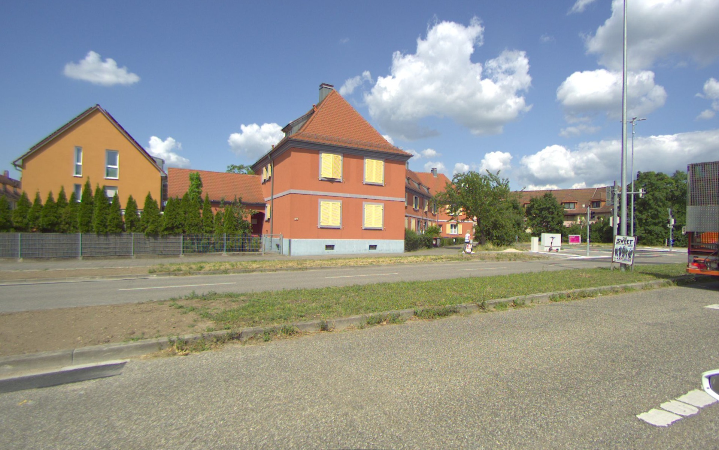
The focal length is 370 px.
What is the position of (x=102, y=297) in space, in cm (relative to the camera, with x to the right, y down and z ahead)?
(-567, 147, 805)

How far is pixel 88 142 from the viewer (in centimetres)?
2934

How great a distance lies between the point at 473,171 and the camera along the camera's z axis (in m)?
30.3

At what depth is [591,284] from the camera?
8845 millimetres

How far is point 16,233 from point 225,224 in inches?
348

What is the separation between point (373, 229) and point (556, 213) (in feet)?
198

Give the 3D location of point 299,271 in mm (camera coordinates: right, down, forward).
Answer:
(-2424, 1632, 14227)

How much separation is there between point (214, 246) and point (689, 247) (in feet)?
67.0

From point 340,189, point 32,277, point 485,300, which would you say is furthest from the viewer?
point 340,189

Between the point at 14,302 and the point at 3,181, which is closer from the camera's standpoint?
the point at 14,302

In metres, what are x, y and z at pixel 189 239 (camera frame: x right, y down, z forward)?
(-9.47, 0.65, 20.26)

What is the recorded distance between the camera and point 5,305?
7.31m

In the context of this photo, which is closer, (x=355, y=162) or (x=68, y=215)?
(x=68, y=215)

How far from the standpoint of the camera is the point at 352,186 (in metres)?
22.9

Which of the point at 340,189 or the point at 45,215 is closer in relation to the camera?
the point at 45,215

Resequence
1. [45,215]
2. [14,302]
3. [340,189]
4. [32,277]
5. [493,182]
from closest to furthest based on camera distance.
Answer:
[14,302]
[32,277]
[45,215]
[340,189]
[493,182]

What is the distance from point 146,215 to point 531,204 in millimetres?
71873

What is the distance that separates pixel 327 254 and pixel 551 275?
12513 mm

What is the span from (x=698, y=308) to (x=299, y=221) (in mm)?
17531

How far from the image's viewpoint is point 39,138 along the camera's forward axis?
27.9 m

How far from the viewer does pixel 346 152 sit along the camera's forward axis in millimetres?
22699

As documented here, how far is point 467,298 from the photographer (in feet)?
22.8

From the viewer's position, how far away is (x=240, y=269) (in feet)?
48.5
